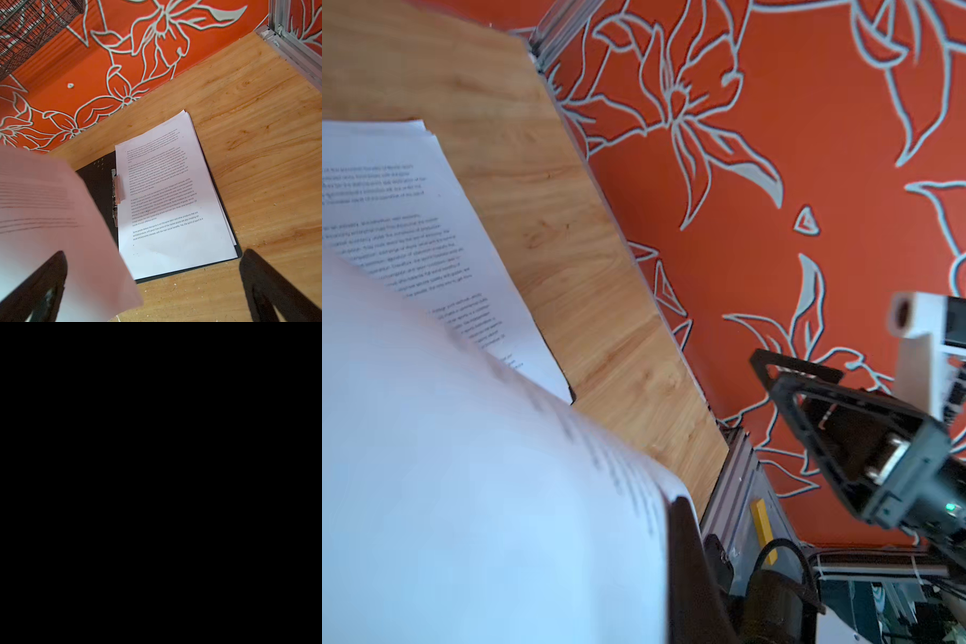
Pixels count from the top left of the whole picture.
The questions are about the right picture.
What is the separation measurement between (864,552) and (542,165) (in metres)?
0.835

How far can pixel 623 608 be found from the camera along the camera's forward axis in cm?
6.3

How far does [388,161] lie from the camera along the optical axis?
1.123 ft

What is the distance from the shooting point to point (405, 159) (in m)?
0.355

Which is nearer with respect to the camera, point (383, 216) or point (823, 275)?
point (383, 216)

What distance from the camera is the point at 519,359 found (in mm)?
382

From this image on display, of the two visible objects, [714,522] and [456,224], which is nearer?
[456,224]

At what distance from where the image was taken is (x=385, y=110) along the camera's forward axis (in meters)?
0.359

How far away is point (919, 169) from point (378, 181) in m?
0.596

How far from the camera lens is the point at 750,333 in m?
0.626

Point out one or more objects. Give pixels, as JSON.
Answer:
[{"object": "held sheet", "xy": [366, 446]}]

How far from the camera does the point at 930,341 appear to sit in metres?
0.222

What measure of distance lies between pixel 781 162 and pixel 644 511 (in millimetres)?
535

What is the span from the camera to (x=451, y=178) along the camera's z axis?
38.5 centimetres

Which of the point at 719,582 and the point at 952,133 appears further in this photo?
the point at 719,582

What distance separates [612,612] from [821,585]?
2.803 ft

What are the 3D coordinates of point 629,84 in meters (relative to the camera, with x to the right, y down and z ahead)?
(-0.022, -0.360, 0.575)

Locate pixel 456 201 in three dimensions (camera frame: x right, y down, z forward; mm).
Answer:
(-191, -116, 381)
